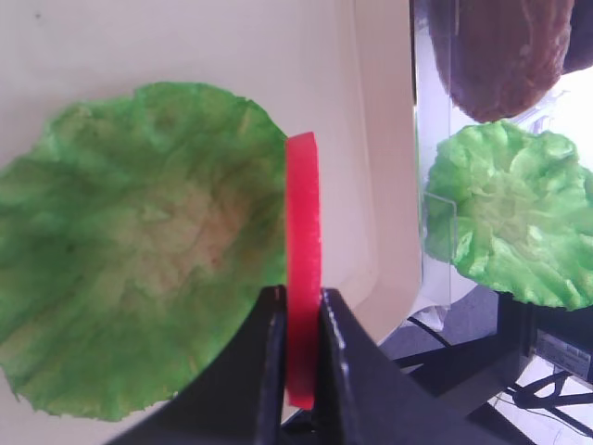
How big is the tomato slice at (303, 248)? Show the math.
Physical size ≈ 6.6 cm
Endpoints: (303, 133), (303, 408)
Apparent size = 408 - 133 = 275 px
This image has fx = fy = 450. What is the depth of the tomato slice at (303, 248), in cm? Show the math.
Depth = focal length × physical size / apparent size = 450 × 6.6 / 275 = 10.8 cm
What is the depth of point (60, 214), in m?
0.132
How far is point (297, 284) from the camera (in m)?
0.103
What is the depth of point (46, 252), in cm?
13.3
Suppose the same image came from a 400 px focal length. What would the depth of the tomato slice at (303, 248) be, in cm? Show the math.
Depth = focal length × physical size / apparent size = 400 × 6.6 / 275 = 9.6 cm
